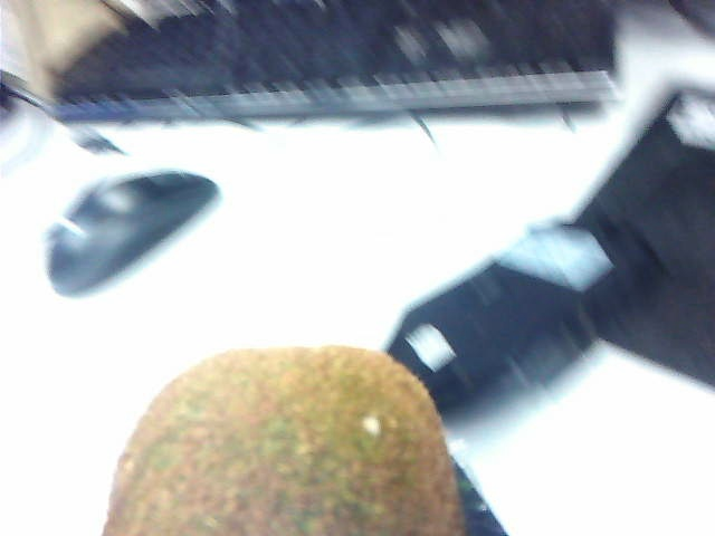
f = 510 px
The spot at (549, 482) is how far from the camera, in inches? Its depth is about 6.9 in.
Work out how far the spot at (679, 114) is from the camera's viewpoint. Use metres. Depth: 0.298 m.
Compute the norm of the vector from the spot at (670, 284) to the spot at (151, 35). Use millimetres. It comes to 443 mm.
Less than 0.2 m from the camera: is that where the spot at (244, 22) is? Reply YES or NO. NO
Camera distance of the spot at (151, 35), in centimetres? 44.7 cm from the camera.
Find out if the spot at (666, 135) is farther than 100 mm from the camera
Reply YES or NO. YES
